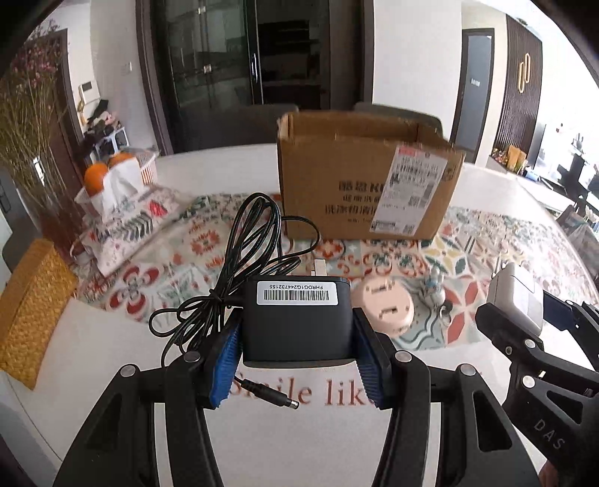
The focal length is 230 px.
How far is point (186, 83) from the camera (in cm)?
117.8
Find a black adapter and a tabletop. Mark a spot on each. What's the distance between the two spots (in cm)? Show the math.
Black adapter: at (298, 322), depth ≈ 9.9 cm
Tabletop: at (112, 348), depth ≈ 21.0 cm
Difference across the image ≈ 25.8 cm
Depth difference = 21.0 − 9.9 = 11.1 cm
Distance = √(difference across the image² + depth difference²) = √(25.8² + 11.1²) = 28.1 cm
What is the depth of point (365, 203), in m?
0.278
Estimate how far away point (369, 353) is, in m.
0.082
